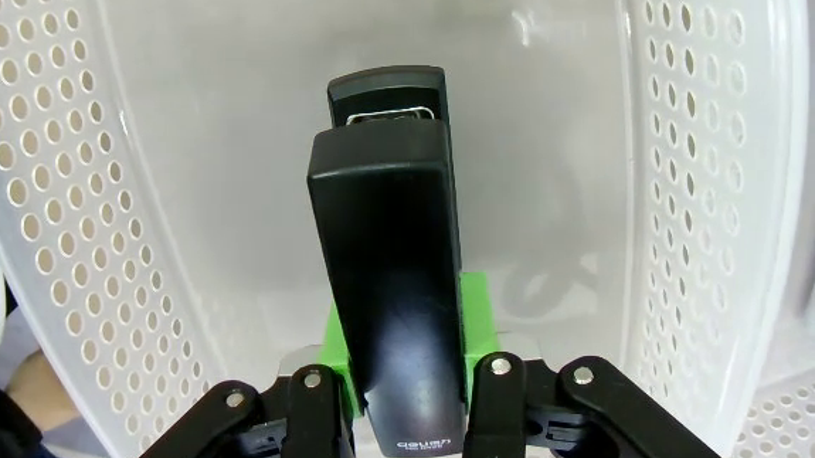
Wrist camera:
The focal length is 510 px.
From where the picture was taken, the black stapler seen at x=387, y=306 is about 106 mm away.
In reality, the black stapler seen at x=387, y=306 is 27 mm wide.
